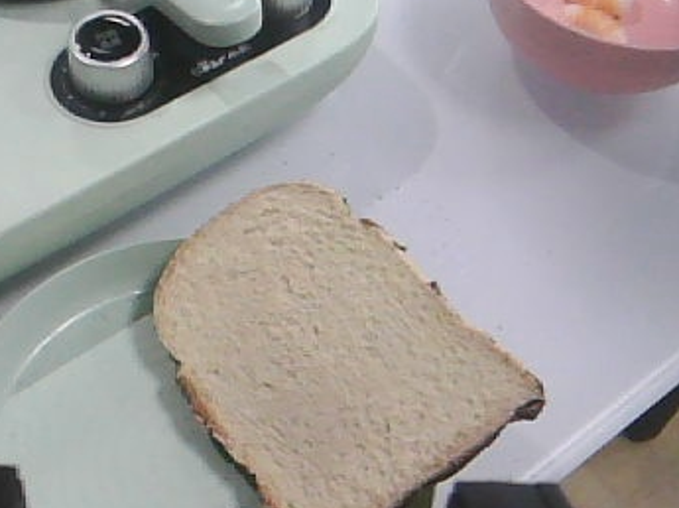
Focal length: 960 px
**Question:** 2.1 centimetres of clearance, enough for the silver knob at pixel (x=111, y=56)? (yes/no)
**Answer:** No

